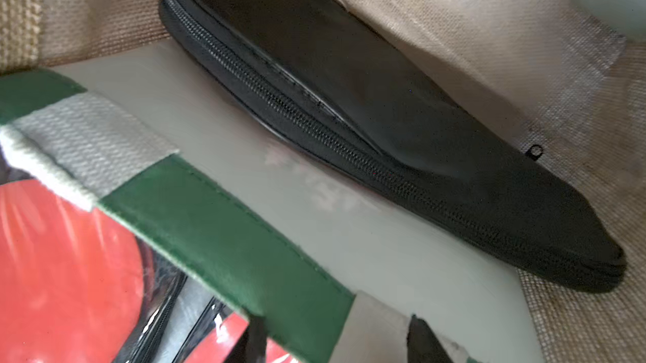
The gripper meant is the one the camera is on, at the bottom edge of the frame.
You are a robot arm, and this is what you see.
Under 57 millimetres from my fingertips to the long black zippered case @ (316, 75)? (yes/no) no
